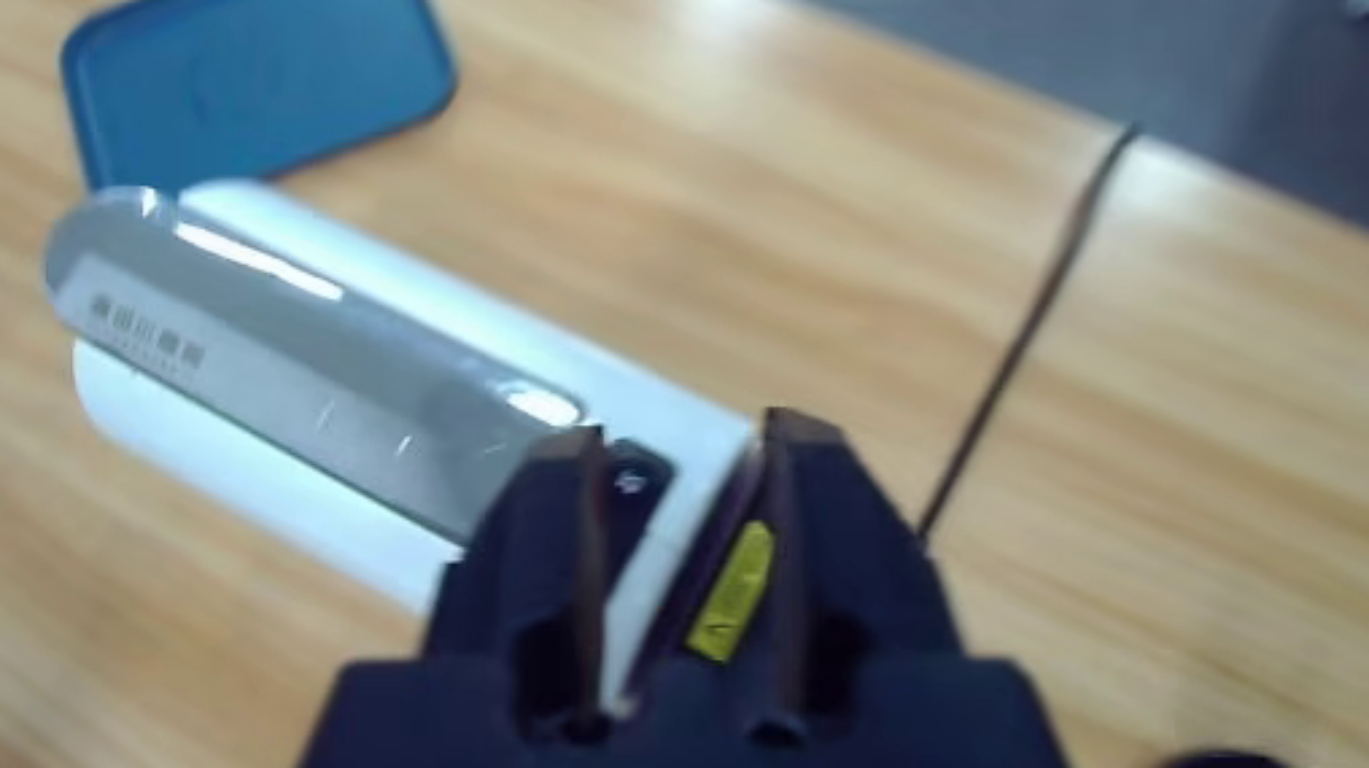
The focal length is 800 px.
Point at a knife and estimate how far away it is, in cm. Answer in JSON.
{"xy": [311, 394], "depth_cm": 22.2}
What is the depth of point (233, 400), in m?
0.226
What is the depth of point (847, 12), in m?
1.446
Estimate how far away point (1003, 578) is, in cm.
41.7
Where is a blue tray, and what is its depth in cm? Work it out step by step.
Pixel: (257, 57)
Opposite edges: (76, 132), (430, 2)
Span in the image = √((430 - 76)² + (132 - 2)²) = 377 px
Actual span ≈ 24.2 cm
Distance from the camera = focal length · actual span / span in the image = 800 · 24.2 / 377 = 51.4 cm
